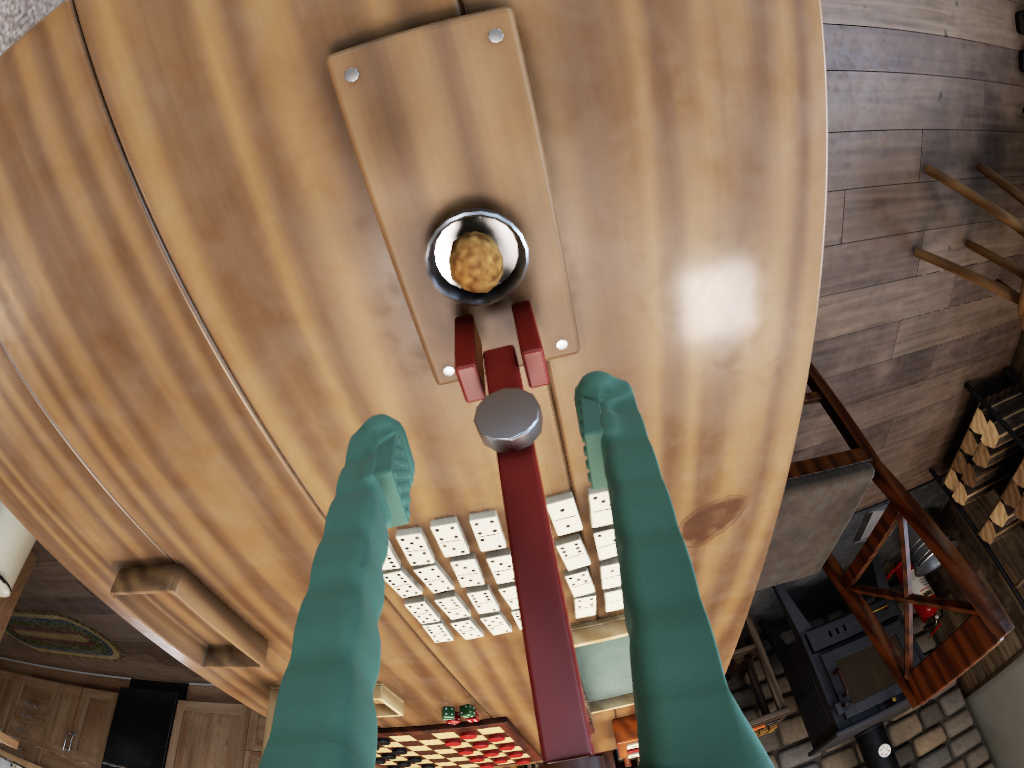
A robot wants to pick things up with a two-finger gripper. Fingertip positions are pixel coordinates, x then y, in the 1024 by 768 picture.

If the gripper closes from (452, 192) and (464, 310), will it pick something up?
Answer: No

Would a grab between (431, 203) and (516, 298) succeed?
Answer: No

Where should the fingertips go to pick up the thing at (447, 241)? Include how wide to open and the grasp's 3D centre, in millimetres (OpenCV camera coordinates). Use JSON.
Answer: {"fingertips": [[408, 256], [543, 249]], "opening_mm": 78, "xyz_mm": [-20, -75, 290]}

